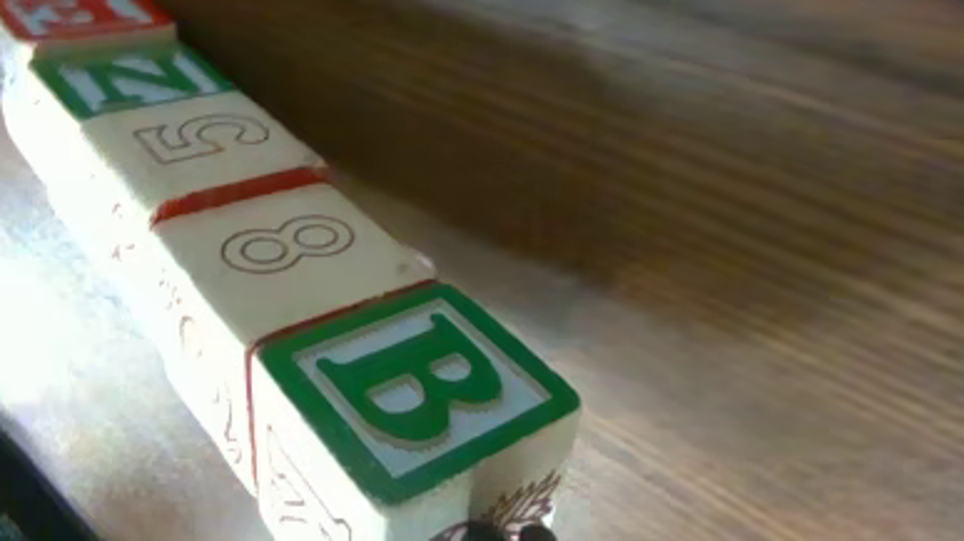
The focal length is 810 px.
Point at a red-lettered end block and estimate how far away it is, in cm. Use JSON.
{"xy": [75, 11], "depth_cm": 16.3}
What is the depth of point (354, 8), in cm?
13.3
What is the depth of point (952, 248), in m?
0.084
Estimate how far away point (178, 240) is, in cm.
11.4
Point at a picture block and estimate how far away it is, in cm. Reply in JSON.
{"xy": [414, 410], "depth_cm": 9.4}
